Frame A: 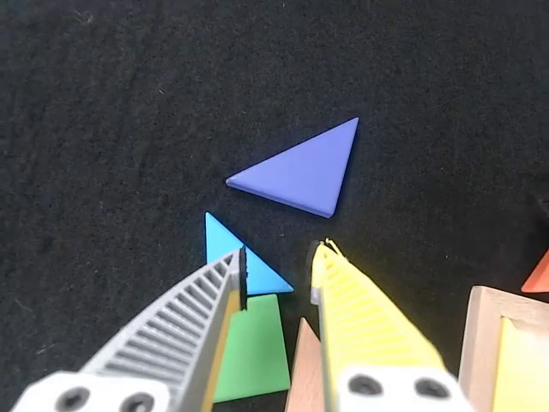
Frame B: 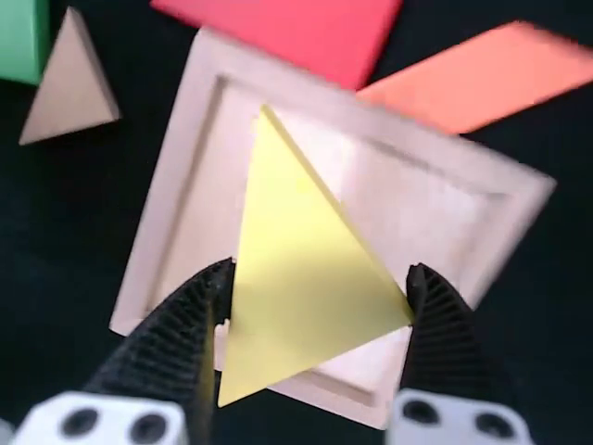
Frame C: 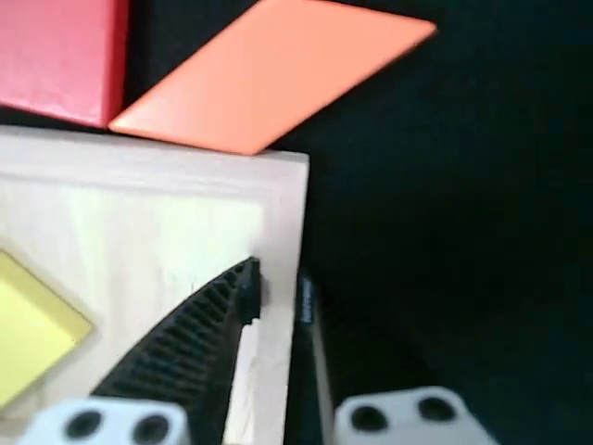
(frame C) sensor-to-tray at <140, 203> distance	5 inches
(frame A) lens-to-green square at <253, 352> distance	6 inches
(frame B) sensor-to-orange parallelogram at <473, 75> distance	5 inches
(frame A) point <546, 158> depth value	7 inches
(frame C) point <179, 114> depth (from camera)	4 inches
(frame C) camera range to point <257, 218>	5 inches
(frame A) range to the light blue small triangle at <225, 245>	6 inches
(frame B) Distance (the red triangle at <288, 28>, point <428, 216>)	3 inches
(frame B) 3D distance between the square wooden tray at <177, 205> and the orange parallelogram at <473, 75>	4 inches
